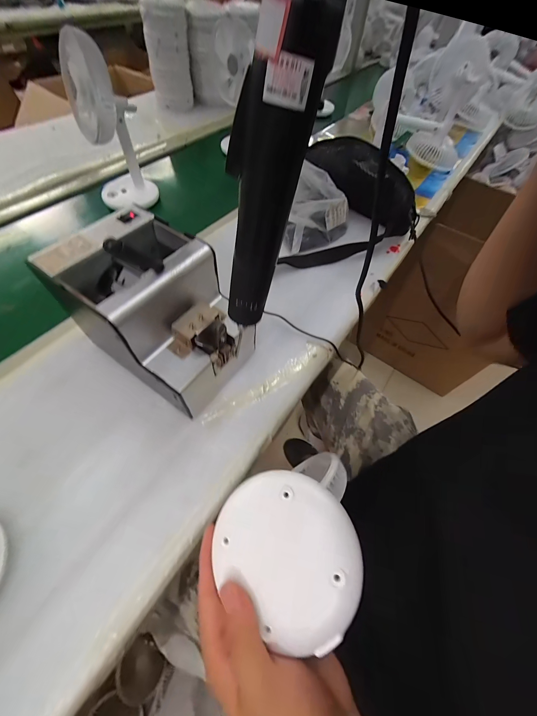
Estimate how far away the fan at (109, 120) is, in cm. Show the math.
Endpoints: (75, 26), (138, 206)
True span ≈ 33.7 cm
Span in pixels = √((138 − 75)² + (206 − 26)²) = 191 px
Focal length ≈ 270 px
Distance from the camera = focal length × true span ÷ span in pixels = 270 × 33.7 ÷ 191 = 47.6 cm
